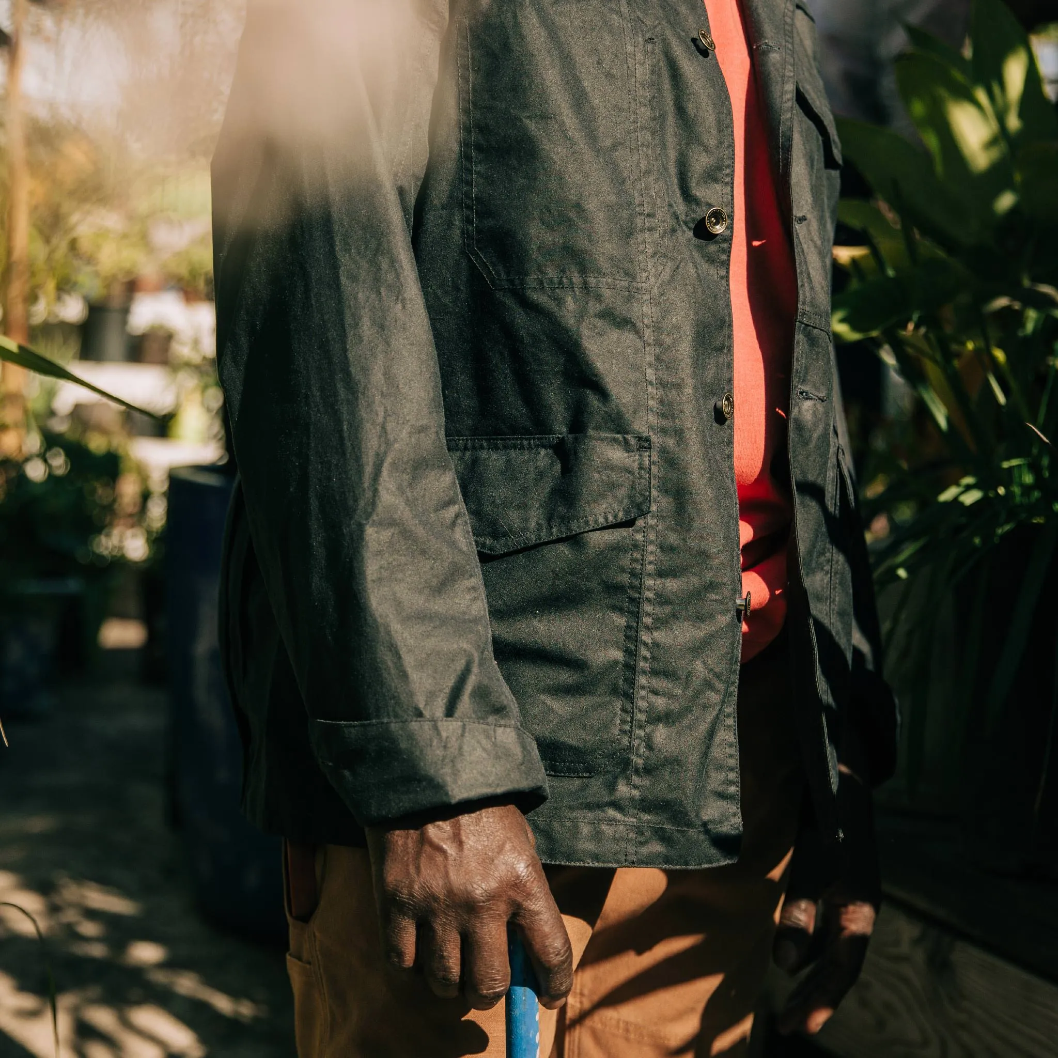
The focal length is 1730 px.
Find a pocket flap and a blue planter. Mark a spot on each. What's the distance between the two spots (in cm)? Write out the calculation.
Pocket flap: at (549, 485), depth ≈ 109.1 cm
Blue planter: at (209, 724), depth ≈ 229.7 cm
Difference in the image plane ≈ 52.2 cm
Depth difference = 229.7 - 109.1 = 120.6 cm
Total distance = √(difference in the image plane² + depth difference²) = √(52.2² + 120.6²) = 131.4 cm
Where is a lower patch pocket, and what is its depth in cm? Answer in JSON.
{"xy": [563, 580], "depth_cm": 109.8}
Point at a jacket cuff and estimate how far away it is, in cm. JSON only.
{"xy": [425, 764], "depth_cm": 100.5}
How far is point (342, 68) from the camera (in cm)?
104.4
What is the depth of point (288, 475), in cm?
104.6
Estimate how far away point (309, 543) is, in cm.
103.5
